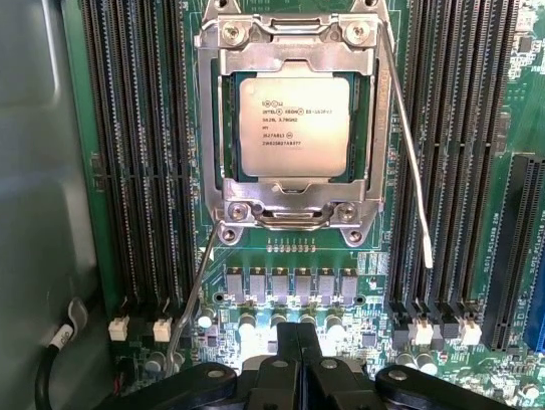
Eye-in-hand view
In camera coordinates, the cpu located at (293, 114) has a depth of 15.4 cm.
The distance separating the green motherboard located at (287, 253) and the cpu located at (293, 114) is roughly 6.2 cm.
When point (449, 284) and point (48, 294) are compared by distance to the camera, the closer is point (48, 294).
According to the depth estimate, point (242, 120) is 15.6 cm from the camera.
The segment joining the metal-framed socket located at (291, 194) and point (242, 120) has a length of 3.6 cm.
